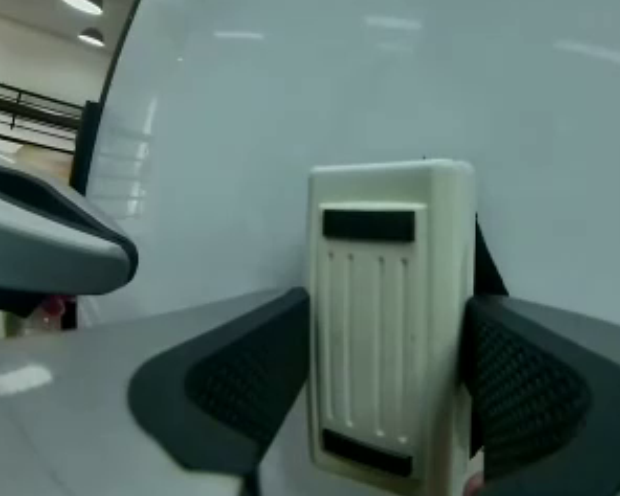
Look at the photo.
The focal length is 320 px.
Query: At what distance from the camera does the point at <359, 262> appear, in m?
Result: 0.100
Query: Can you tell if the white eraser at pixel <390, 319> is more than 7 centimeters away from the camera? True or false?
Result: true
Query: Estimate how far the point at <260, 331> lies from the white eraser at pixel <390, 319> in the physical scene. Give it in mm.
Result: 36
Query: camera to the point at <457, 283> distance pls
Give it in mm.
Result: 87
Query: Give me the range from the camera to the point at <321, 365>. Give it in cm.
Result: 11.6
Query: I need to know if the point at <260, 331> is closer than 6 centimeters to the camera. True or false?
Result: false
